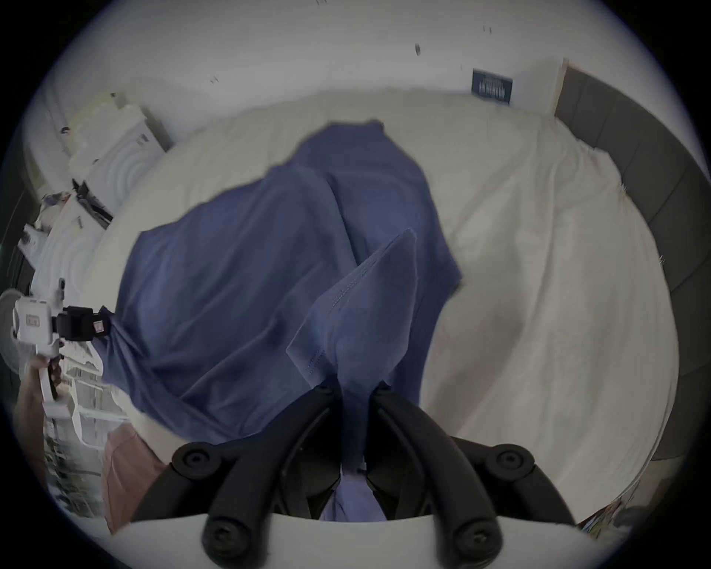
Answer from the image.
Which one is more distant from the lens: the surface at (414, 419) or the surface at (307, 175)? Answer in a sentence.
Answer: Of the surface at (414, 419) and the surface at (307, 175), the more remote from the camera is the surface at (307, 175).
Which one is more distant from the lens: the surface at (218, 146) or the surface at (345, 443)? Answer in a sentence.
Answer: Of the surface at (218, 146) and the surface at (345, 443), the more remote from the camera is the surface at (218, 146).
Which one is more distant from the lens: the surface at (330, 100) or the surface at (264, 182)? Answer in a sentence.
Answer: Of the surface at (330, 100) and the surface at (264, 182), the more remote from the camera is the surface at (330, 100).
The surface at (266, 144) — depth? Use cm. A rough figure will do. Answer in a sentence.
Answer: The surface at (266, 144) sits 38 cm from the camera.
The surface at (266, 144) and the surface at (218, 146): distance? Use cm. A rough figure will do. Answer in a sentence.
Answer: The Euclidean distance from the surface at (266, 144) to the surface at (218, 146) measures 26 cm.
